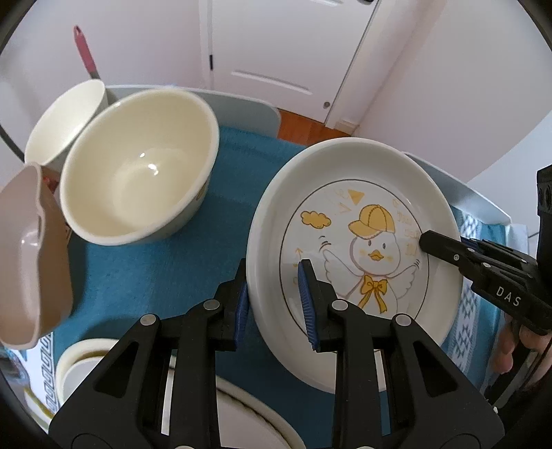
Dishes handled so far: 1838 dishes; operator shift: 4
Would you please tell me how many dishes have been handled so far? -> 1838 dishes
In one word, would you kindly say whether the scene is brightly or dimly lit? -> Bright
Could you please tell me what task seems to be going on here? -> Handling or sorting dishes
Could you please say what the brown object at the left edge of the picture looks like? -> It looks like a brown bowl or cup tipped on its side.
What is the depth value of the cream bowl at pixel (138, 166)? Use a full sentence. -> Judging by eye, the cream bowl at pixel (138, 166) is 15.1 centimetres from the camera.
